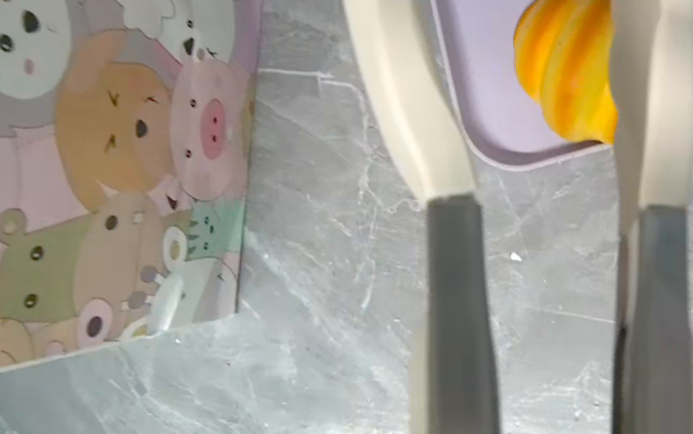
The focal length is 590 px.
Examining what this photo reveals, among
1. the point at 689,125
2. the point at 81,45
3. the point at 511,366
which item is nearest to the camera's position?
the point at 689,125

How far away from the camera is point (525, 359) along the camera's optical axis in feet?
1.00

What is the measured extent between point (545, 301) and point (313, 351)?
0.458ft

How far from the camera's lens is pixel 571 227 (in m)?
0.29

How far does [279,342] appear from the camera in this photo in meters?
0.38

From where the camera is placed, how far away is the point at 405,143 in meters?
0.08

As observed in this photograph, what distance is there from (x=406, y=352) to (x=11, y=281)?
17.0cm

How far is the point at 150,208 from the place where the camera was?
1.052ft

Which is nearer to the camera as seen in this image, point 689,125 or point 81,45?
point 689,125

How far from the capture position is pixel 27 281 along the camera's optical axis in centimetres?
27.6

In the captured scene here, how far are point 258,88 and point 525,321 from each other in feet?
0.67

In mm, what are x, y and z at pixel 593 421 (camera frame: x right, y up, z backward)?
(126, -101, -285)

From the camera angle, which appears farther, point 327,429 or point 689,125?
point 327,429

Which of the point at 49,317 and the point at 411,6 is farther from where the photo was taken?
the point at 49,317

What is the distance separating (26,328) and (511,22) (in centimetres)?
24.3

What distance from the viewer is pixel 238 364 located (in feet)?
1.28

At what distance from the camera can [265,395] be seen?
382mm

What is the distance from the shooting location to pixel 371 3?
83mm

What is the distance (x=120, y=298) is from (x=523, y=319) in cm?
18.7

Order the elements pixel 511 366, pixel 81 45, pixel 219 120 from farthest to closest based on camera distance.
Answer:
pixel 219 120, pixel 511 366, pixel 81 45

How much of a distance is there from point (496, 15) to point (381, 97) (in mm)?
257

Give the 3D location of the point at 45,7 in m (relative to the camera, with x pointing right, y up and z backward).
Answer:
(-0.103, 0.073, -0.272)

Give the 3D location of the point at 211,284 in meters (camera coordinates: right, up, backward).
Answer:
(-0.066, -0.035, -0.367)
